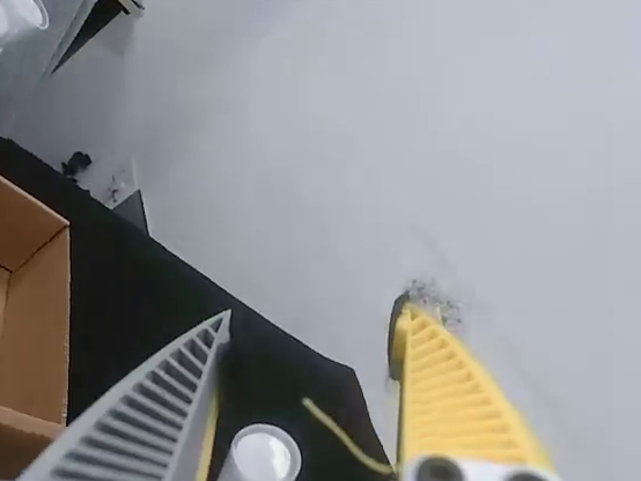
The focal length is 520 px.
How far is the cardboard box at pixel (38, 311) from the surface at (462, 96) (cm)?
83.9 cm.

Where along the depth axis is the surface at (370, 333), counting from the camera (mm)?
881 mm.

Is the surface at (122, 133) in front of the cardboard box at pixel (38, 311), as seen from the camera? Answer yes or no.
No.

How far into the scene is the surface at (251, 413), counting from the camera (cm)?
51.6 cm.

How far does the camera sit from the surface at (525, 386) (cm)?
76.9 cm.

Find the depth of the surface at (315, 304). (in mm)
945 mm.

